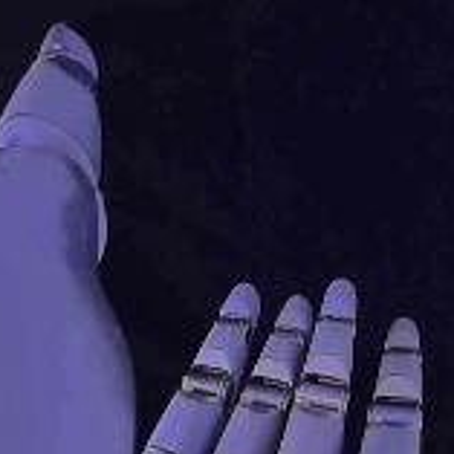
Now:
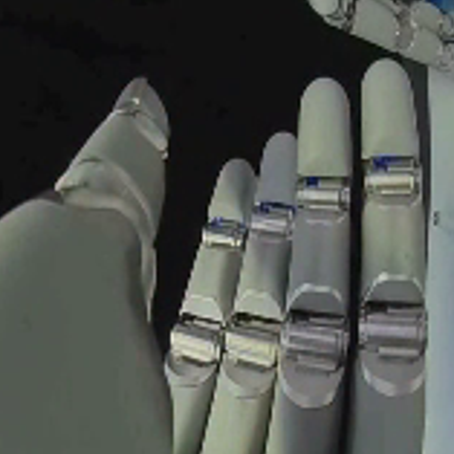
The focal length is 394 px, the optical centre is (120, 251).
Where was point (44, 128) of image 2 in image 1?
[124, 130]
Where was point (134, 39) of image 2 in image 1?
[194, 3]
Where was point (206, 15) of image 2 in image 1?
out of view
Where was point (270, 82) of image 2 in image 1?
[350, 0]
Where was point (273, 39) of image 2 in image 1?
out of view
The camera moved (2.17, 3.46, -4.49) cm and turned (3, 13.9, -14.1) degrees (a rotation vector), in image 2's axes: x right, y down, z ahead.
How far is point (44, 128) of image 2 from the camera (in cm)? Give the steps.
In image 1: (124, 130)
Lens distortion: too large to triangulate
Estimated depth ≈ 69.2 cm
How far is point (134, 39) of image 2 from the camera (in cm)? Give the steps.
In image 1: (194, 3)
Lens distortion: too large to triangulate
Estimated depth ≈ 68.2 cm
